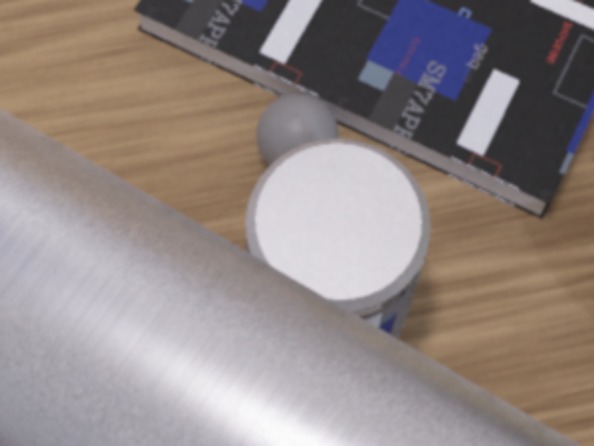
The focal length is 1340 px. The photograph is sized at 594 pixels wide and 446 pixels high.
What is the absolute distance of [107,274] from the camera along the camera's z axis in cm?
30.9

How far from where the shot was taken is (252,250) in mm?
532

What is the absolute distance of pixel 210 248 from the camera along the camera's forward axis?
1.065 feet

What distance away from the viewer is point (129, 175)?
2.157 feet

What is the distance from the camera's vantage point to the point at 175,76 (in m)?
0.677

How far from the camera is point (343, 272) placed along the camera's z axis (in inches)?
20.69

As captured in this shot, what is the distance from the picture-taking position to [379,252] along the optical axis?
20.81 inches
